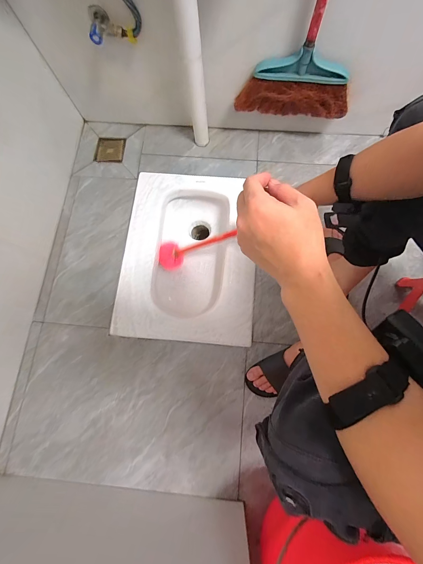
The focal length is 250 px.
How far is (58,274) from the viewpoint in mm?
784

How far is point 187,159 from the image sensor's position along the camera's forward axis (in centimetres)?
83.1

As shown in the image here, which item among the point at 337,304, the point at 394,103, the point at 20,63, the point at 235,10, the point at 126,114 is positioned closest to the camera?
the point at 337,304

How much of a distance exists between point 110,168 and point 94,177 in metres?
0.057

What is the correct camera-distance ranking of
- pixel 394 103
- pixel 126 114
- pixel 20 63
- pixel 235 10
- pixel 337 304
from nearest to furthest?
pixel 337 304 < pixel 235 10 < pixel 20 63 < pixel 394 103 < pixel 126 114

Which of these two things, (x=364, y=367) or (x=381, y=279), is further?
(x=381, y=279)

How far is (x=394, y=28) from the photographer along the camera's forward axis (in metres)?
0.540

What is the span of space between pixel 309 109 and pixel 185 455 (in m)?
0.994

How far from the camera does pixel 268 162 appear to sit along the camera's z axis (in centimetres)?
81.2

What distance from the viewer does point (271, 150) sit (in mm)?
816

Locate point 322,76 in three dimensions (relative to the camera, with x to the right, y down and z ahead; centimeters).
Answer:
(29.0, -53.6, 61.3)

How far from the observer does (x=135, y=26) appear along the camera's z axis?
58.4 cm

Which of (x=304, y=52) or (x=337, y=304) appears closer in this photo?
(x=337, y=304)

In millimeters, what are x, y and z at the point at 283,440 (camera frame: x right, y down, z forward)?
(73, 159, 249)

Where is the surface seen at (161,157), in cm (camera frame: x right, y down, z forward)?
(-17.0, -42.6, 83.3)

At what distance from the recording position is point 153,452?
0.635 m

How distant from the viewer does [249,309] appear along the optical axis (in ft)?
2.264

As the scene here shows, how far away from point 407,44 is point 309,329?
817 millimetres

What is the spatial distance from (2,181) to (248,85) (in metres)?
0.732

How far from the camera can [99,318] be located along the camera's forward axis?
2.335 ft

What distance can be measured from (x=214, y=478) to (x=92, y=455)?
0.310 metres

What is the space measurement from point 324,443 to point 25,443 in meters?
0.766
